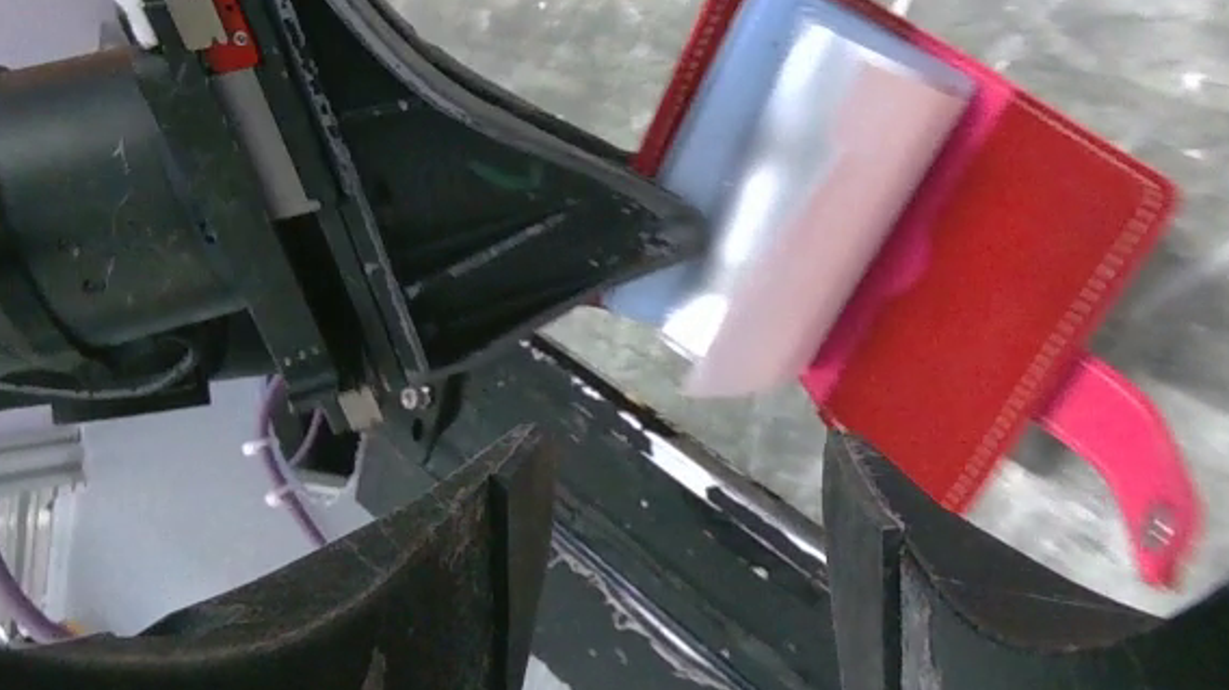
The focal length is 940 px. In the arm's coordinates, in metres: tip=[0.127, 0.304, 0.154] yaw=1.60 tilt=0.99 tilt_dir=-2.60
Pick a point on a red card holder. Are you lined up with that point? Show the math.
Red card holder: at (953, 362)
Going straight down, the gripper lands at: (953, 392)
Gap right in the picture: about -0.001 m
Gap up in the picture: about 0.007 m
Picture right, in the arm's axes = (cos(yaw), sin(yaw)) = (cos(1.60), sin(1.60)) = (-0.029, 1.000)
Picture up, in the arm's axes = (-sin(yaw), cos(yaw)) = (-1.000, -0.029)
Move = gap right * picture right + gap up * picture up = -0.001 * (-0.029, 1.000) + 0.007 * (-1.000, -0.029) = (-0.007, -0.001) m
Target = tip + move = (0.127, 0.304) + (-0.007, -0.001) = (0.120, 0.303) m
Distance to move = sqrt((-0.007)^2 + (-0.001)^2) = 0.007 m
Lined up (within 0.02 m)? 0.007 < 0.02, so yes
